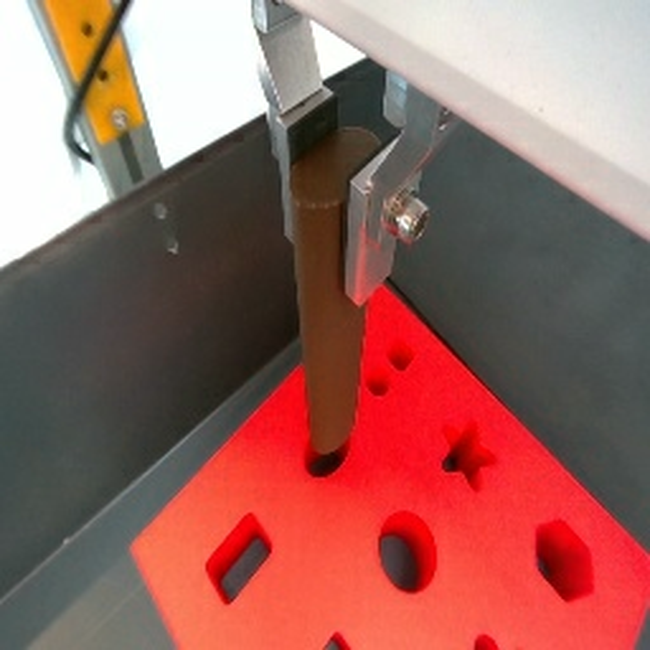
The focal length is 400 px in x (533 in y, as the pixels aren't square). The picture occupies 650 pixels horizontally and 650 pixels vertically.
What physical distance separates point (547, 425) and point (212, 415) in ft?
0.889

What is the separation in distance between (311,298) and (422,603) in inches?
6.39

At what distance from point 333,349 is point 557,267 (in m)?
0.229

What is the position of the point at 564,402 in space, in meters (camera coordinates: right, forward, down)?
(0.193, 0.307, 0.046)

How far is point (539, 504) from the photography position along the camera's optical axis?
0.254 m

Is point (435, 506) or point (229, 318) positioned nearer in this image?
point (435, 506)

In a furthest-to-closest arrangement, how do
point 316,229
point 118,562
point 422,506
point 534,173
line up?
1. point 534,173
2. point 118,562
3. point 422,506
4. point 316,229

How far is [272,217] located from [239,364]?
0.096 m

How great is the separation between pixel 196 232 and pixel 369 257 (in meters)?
0.171

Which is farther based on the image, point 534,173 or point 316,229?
point 534,173

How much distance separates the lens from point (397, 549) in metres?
0.276

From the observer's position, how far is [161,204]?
0.245 metres

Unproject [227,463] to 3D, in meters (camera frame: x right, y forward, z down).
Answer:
(-0.059, 0.260, 0.068)

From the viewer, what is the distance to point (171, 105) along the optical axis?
513 millimetres

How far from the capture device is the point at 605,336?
0.955 feet

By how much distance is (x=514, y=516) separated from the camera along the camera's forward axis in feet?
0.821

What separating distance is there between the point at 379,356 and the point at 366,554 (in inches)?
4.22

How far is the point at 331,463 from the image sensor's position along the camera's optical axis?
286mm

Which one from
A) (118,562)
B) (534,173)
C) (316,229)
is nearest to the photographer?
(316,229)

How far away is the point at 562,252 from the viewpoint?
306 mm

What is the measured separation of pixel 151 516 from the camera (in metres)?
0.291

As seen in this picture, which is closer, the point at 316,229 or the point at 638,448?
the point at 316,229

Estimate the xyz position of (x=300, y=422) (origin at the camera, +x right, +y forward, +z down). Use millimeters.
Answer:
(-12, 275, 51)
